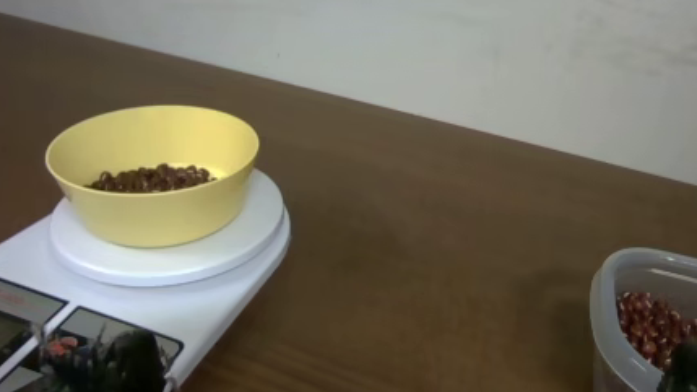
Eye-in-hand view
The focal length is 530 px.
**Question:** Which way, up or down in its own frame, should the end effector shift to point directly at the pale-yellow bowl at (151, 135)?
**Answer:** It's down in the gripper's frame.

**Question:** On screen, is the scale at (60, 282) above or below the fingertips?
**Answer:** The scale at (60, 282) appears above the fingertips in the frame.

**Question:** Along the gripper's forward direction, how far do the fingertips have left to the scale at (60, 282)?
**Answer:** 17.1 cm from the fingertips.

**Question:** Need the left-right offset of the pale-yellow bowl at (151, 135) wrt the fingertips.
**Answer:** 19.0 cm left.

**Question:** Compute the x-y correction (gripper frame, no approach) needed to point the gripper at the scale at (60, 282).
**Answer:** The gripper should go 20.6 cm left and 11.2 cm down.

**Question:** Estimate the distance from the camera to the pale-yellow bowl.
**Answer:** About 37.0 cm from the camera.

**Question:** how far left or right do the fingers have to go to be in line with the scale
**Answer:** Something like 20.6 cm left.

